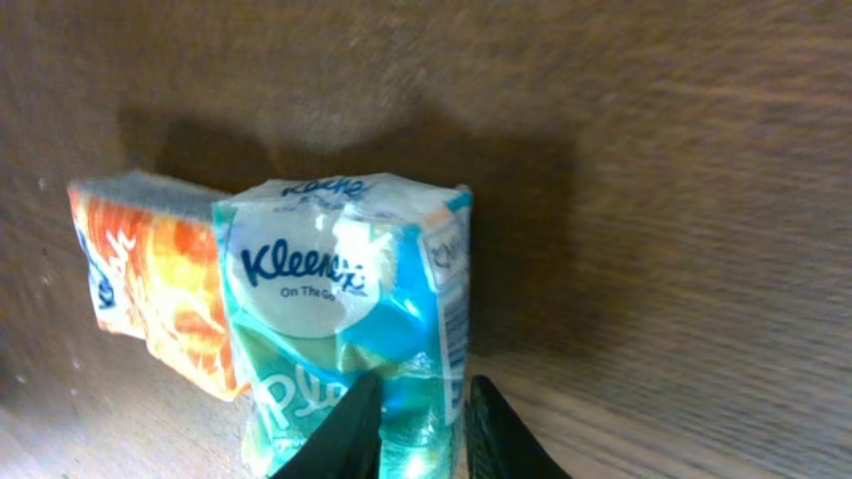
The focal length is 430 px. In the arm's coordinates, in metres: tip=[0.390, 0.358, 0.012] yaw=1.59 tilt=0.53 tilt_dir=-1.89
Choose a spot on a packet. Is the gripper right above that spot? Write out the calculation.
Packet: at (344, 264)
Where the gripper would land: (421, 396)
Offset right in the image: about -0.009 m
Offset up in the image: about 0.032 m
Image right, in the arm's axes = (cos(yaw), sin(yaw)) = (cos(1.59), sin(1.59)) = (-0.019, 1.000)
Image up, in the arm's axes = (-sin(yaw), cos(yaw)) = (-1.000, -0.019)
Move = offset right * image right + offset up * image up = -0.009 * (-0.019, 1.000) + 0.032 * (-1.000, -0.019) = (-0.032, -0.010) m
Goal = tip + move = (0.390, 0.358) + (-0.032, -0.010) = (0.358, 0.348) m
Distance to move = sqrt((-0.032)^2 + (-0.010)^2) = 0.034 m
Lined up (within 0.02 m)? 0.034 >= 0.02, so no
